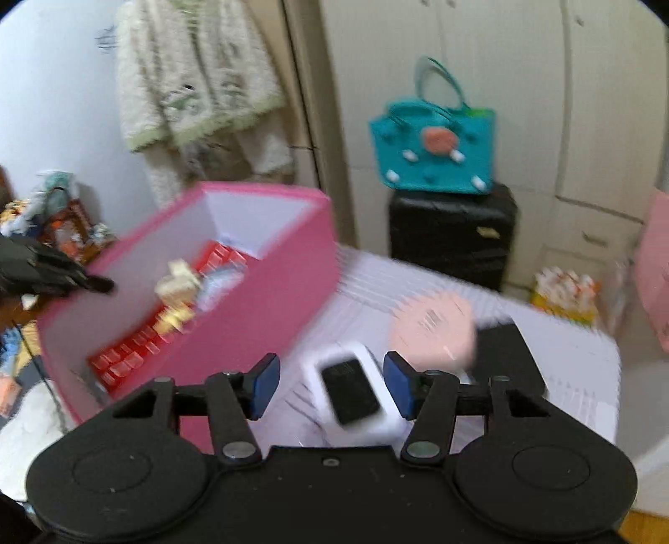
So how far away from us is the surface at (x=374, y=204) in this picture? 108.7 centimetres
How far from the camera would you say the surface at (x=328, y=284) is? 33.7 centimetres
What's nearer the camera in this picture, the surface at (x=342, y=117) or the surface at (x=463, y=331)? the surface at (x=463, y=331)
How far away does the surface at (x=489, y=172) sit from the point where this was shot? 66.4 centimetres
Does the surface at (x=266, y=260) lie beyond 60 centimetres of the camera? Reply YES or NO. NO
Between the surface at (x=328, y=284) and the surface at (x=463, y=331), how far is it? 15.6 centimetres
